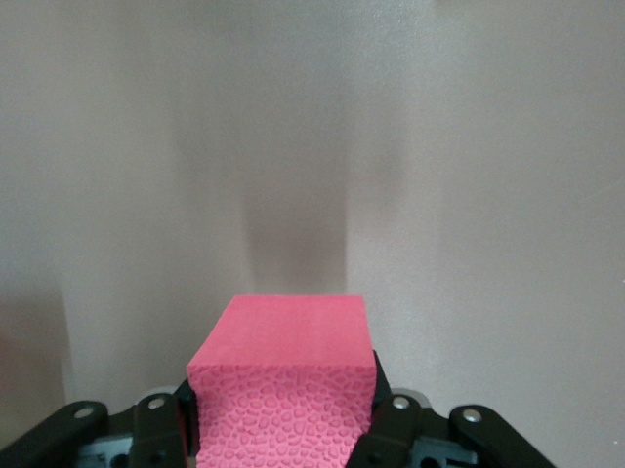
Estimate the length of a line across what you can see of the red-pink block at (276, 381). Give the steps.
True size ≈ 5.9 cm
Endpoints: (189, 381), (374, 381)
Size in the image = 374 − 189 = 185 px
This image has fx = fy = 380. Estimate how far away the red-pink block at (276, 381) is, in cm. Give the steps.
Distance = focal length × true size / size in the image = 380 × 5.9 / 185 = 12.1 cm
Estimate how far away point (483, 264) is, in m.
0.24
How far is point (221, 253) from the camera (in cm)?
25.9
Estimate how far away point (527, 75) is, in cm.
22.4
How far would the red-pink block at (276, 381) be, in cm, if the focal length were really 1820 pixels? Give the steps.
Distance = focal length × true size / size in the image = 1820 × 5.9 / 185 = 58.0 cm
